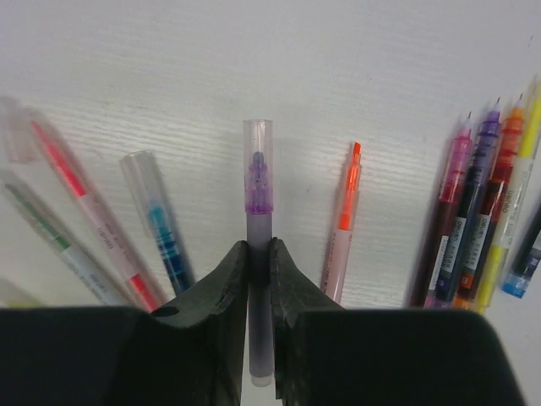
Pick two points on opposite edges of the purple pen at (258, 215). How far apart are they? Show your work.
Actual span ≈ 12.7 cm
Endpoints: (257, 120), (261, 385)
Span in the image = sqrt((261 - 257)^2 + (385 - 120)^2) = 265 px
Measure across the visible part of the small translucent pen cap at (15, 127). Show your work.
Actual span ≈ 3.2 cm
Endpoints: (10, 98), (21, 162)
Span in the image = sqrt((21 - 10)^2 + (162 - 98)^2) = 65 px
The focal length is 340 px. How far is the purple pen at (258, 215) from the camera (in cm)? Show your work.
Depth = focal length * actual span / span in the image = 340 * 12.7 / 265 = 16.3 cm
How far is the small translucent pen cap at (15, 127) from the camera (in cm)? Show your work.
Depth = focal length * actual span / span in the image = 340 * 3.2 / 65 = 16.7 cm
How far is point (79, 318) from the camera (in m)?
0.035
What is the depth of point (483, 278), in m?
0.180
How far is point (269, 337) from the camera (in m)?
0.150
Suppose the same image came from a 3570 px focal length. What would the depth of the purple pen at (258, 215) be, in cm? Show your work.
Depth = focal length * actual span / span in the image = 3570 * 12.7 / 265 = 171.1 cm
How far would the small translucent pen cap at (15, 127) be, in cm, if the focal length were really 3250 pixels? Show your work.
Depth = focal length * actual span / span in the image = 3250 * 3.2 / 65 = 160.0 cm
